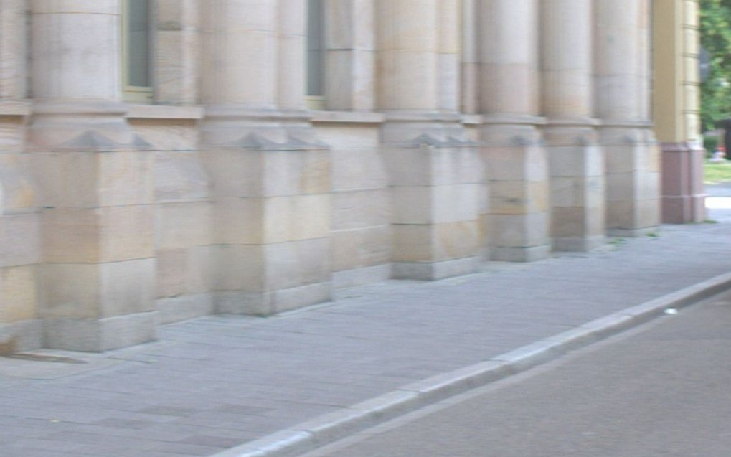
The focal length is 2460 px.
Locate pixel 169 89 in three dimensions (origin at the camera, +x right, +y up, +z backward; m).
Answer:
(-1.46, 1.03, -18.24)

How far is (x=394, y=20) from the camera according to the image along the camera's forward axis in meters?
22.8

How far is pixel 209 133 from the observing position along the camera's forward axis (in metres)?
18.3

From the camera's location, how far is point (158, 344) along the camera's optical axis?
15.9 meters

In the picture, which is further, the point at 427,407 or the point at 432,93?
the point at 432,93

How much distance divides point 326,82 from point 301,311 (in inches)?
76.0

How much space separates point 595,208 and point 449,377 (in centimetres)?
1348

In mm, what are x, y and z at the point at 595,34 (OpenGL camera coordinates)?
(2683, 2259, -28803)

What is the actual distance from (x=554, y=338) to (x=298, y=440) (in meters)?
6.06

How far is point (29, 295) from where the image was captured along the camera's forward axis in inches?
595

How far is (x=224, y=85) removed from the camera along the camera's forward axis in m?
18.5

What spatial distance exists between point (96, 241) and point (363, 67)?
7.13m

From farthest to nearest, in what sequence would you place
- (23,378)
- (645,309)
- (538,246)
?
(538,246) > (645,309) > (23,378)

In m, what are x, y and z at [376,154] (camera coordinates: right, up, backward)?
(0.10, 0.66, -22.04)

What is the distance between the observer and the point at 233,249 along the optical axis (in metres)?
18.4

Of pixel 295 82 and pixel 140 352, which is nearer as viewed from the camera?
pixel 140 352

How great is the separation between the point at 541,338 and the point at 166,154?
365cm

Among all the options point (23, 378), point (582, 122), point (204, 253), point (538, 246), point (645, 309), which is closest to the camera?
point (23, 378)

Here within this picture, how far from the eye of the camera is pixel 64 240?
1557 centimetres

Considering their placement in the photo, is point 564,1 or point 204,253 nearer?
point 204,253

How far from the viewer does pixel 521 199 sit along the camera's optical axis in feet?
85.4

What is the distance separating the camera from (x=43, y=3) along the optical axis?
15711 mm

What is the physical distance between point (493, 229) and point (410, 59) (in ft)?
6.85
